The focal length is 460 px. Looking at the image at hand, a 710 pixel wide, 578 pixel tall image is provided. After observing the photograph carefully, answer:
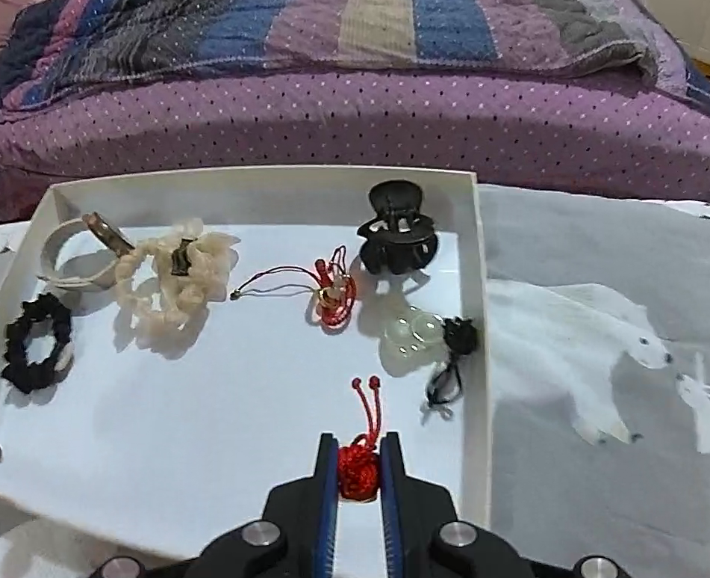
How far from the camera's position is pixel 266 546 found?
68mm

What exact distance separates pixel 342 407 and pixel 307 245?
111 mm

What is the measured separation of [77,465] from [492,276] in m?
0.280

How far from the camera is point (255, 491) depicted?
0.216 metres

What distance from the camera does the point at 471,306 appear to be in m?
0.251

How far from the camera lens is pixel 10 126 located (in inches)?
36.62

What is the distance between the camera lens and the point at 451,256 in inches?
11.25

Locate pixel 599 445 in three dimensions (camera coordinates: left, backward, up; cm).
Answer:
(-13.4, -21.6, -8.3)

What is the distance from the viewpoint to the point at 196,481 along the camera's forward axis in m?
0.220

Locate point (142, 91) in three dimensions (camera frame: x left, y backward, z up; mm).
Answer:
(484, -912, 462)

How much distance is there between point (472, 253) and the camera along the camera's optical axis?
261mm

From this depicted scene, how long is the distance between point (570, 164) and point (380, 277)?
0.763 m

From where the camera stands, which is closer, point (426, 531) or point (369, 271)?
point (426, 531)

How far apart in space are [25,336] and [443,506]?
0.304 meters

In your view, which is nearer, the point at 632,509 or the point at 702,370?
the point at 632,509

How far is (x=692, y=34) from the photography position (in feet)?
5.310

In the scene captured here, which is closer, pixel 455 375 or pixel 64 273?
pixel 455 375
